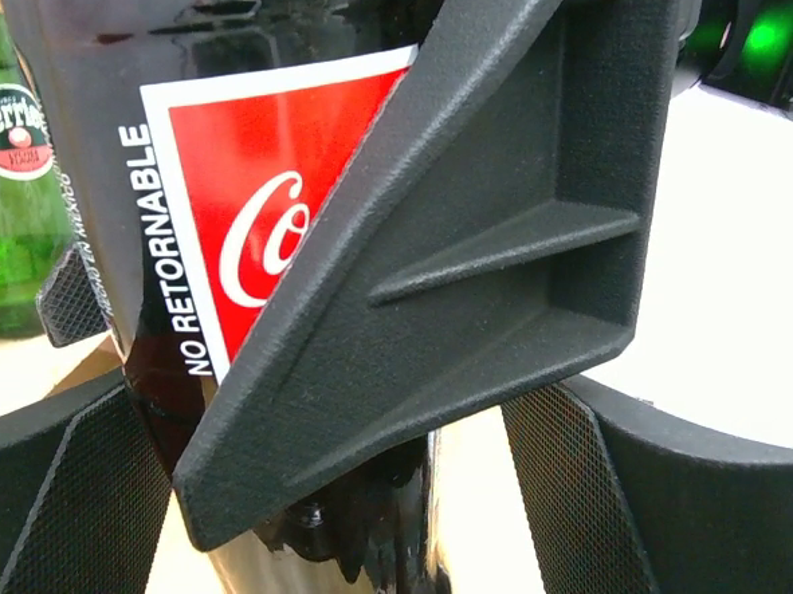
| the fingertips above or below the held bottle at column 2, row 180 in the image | Below. |
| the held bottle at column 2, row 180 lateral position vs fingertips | 17.3 cm left. |
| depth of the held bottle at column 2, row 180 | 25.6 cm. |
